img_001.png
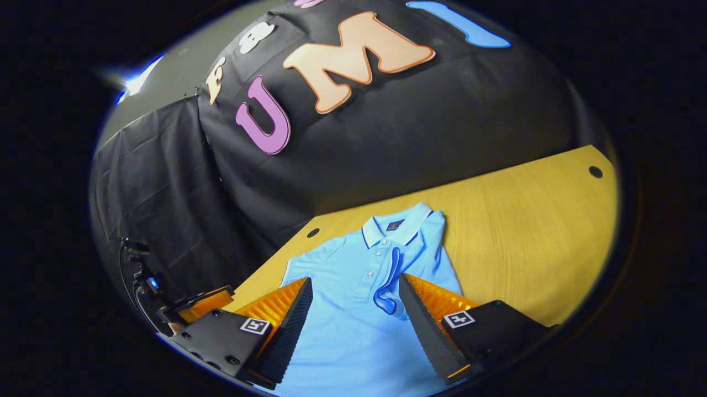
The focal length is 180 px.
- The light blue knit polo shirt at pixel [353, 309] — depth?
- It's about 21.3cm away.
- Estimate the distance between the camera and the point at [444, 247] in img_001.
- The point at [444, 247] in img_001 sits about 24.4cm away.
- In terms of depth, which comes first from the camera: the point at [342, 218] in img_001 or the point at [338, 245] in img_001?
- The nearer one is the point at [338, 245] in img_001.
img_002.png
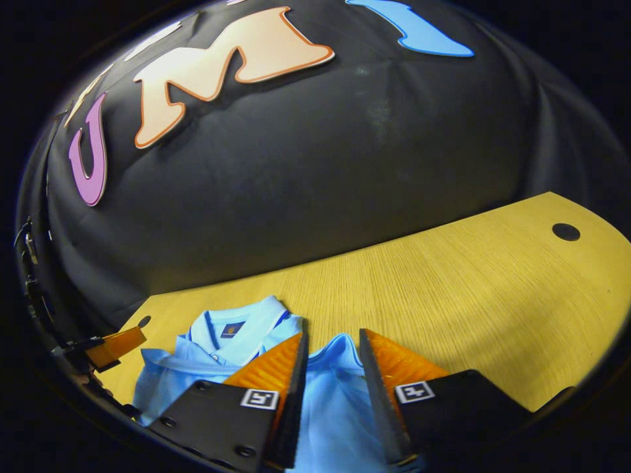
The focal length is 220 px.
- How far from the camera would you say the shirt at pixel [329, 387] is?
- Maybe 13.3cm.
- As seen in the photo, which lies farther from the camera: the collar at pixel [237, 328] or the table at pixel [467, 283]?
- Farther: the collar
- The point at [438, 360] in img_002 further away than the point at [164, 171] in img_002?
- No.
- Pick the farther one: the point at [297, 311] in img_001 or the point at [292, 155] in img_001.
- Looks like the point at [292, 155] in img_001.
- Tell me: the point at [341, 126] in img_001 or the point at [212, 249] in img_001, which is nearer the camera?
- The point at [341, 126] in img_001.
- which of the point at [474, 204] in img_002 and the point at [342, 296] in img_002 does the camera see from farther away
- the point at [474, 204] in img_002
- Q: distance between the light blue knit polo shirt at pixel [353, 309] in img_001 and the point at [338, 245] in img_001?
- About 21.3cm.
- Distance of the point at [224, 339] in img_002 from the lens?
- 23.7cm from the camera.
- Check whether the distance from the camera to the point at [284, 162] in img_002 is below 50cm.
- Yes.
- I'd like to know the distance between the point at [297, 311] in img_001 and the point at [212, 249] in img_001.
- 88.8cm
